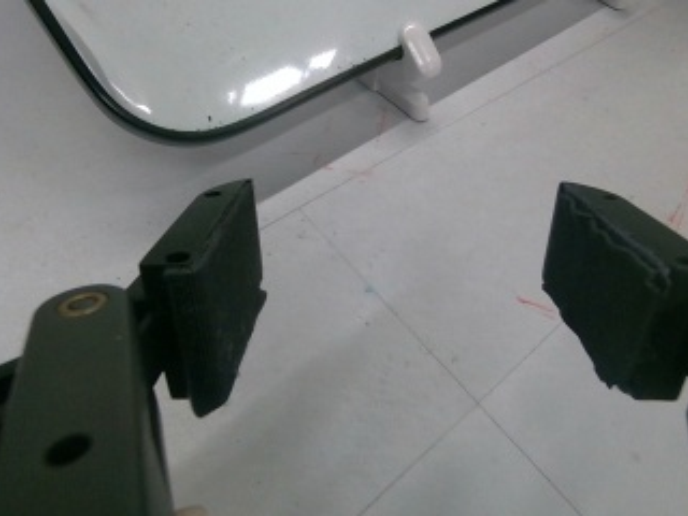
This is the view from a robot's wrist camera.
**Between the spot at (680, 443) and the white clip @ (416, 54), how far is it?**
About 16.1 cm.

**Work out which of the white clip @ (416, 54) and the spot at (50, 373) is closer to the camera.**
The spot at (50, 373).

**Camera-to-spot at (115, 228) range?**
About 16.9 cm.

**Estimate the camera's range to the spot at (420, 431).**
About 13.3 cm.

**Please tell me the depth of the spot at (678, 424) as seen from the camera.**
About 13.5 cm.

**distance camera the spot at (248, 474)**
About 12.5 cm.

